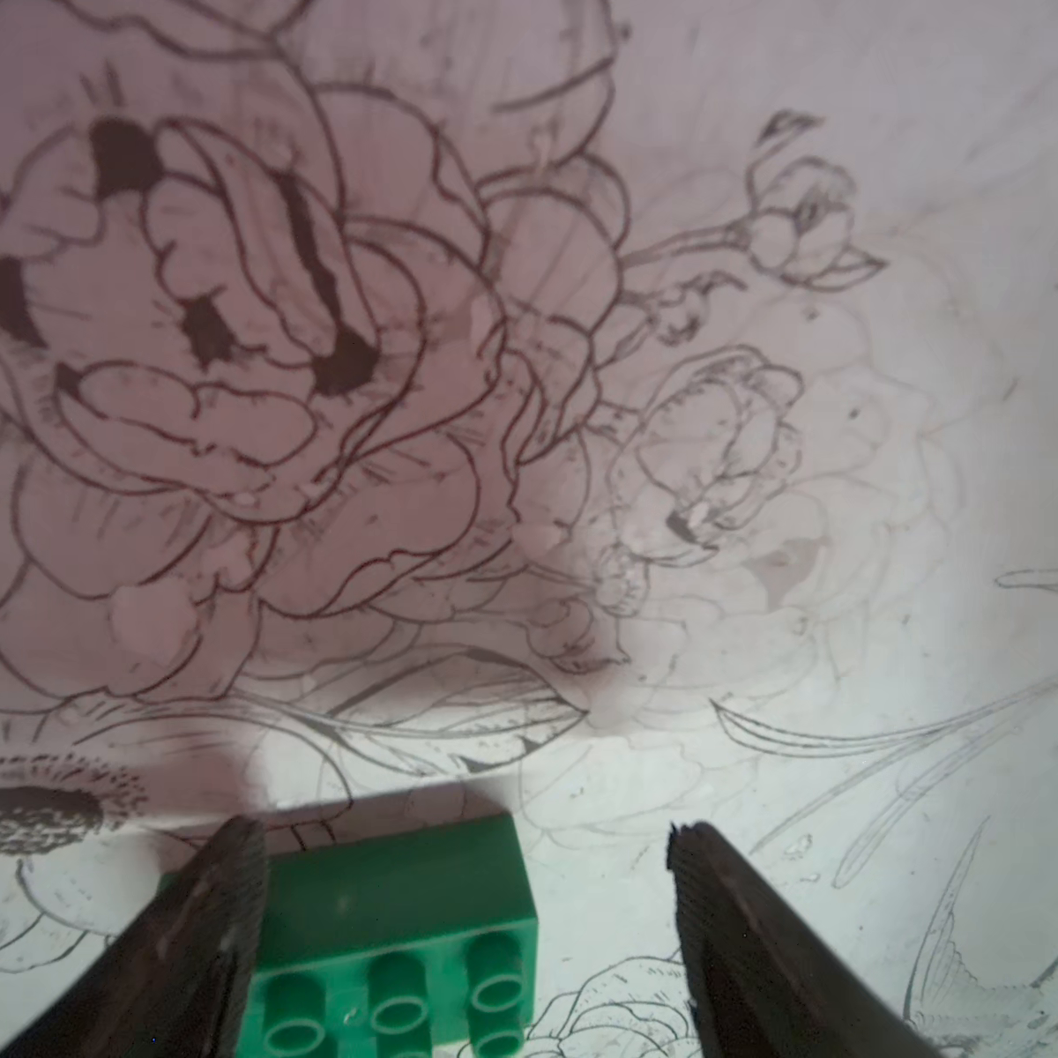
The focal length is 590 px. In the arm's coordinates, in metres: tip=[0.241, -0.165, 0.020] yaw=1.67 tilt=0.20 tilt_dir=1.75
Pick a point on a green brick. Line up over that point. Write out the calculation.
Green brick: pixel (398, 924)
Spot straight below the gripper: (461, 780)
Offset right in the image ≈ -0.013 m
Offset up in the image ≈ -0.013 m
Image right, in the arm's axes = (cos(yaw), sin(yaw)) = (cos(1.67), sin(1.67)) = (-0.099, 0.995)
Image up, in the arm's axes = (-sin(yaw), cos(yaw)) = (-0.995, -0.099)
Move = offset right × image right + offset up × image up = -0.013 × (-0.099, 0.995) + (-0.013) × (-0.995, -0.099) = (0.014, -0.012) m
Target = tip + move = (0.241, -0.165) + (0.014, -0.012) = (0.255, -0.177) m
Distance to move = √(0.014² + (-0.012)²) = 0.018 m
Lined up already (within 0.02 m)? 0.018 < 0.02, so yes
